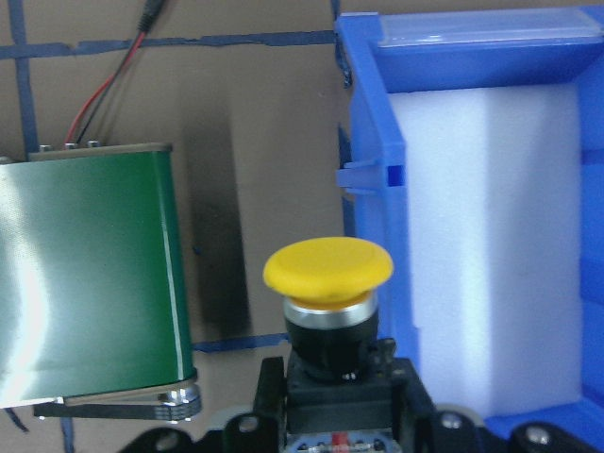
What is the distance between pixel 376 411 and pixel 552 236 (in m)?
0.275

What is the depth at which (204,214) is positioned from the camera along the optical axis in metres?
0.348

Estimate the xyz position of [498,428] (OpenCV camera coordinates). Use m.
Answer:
(0.154, 0.160, 0.346)

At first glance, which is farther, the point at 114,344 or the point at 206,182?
the point at 206,182

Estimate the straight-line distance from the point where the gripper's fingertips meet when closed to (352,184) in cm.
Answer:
15.9

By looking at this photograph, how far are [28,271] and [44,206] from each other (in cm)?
4.2

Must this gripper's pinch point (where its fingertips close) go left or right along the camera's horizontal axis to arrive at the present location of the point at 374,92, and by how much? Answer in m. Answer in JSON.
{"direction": "right", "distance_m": 0.027}

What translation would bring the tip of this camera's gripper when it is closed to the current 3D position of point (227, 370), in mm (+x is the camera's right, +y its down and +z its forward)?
(-75, 62, 204)

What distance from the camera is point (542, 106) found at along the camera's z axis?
333mm

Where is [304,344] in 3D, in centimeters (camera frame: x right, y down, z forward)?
(0.0, 3.7, 13.8)

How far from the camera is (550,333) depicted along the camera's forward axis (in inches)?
13.85

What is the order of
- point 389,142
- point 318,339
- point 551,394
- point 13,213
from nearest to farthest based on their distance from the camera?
point 318,339 → point 389,142 → point 13,213 → point 551,394

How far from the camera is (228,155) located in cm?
34.6

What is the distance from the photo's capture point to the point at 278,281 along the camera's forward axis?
0.452ft

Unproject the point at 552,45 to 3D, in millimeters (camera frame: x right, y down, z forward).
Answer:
(167, -121, 293)

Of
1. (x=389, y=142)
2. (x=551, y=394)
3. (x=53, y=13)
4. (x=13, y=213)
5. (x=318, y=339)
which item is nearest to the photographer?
(x=318, y=339)

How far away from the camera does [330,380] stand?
5.39 inches

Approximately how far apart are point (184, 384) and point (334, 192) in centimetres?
18.1

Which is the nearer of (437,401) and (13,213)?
(13,213)

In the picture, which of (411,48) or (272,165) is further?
(272,165)

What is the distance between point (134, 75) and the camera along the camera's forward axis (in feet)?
1.091

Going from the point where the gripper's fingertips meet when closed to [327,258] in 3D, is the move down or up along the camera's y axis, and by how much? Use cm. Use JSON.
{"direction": "up", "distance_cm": 4.7}

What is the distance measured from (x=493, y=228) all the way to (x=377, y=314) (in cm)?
23.1

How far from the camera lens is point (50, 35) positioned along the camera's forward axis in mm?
324

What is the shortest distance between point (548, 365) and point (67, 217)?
374mm

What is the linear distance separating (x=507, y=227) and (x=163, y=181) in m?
0.255

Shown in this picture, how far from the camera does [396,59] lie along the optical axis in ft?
0.942
